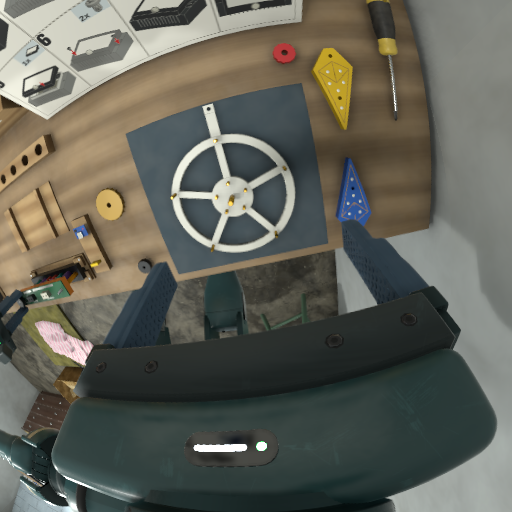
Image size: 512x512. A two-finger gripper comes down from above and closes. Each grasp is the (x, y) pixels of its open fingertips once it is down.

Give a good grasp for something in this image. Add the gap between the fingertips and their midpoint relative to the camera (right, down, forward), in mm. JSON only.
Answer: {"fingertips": [[265, 48], [301, 62]], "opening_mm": 51, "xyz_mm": [36, -266, 254]}

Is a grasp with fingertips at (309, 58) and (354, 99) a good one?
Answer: Yes

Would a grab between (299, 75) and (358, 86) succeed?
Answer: Yes

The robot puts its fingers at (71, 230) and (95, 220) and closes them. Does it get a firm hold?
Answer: Yes

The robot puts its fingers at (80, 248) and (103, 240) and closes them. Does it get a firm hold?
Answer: Yes

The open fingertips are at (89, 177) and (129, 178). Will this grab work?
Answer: No

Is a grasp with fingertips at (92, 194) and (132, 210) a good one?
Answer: Yes

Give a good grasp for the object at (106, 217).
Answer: [[109, 226], [114, 179]]

